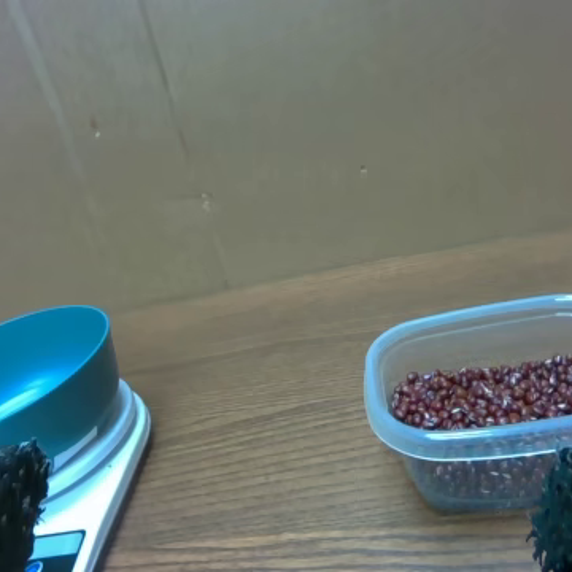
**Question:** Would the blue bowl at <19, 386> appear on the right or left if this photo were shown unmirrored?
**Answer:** Left.

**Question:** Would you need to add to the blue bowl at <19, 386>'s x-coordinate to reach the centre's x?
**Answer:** Yes.

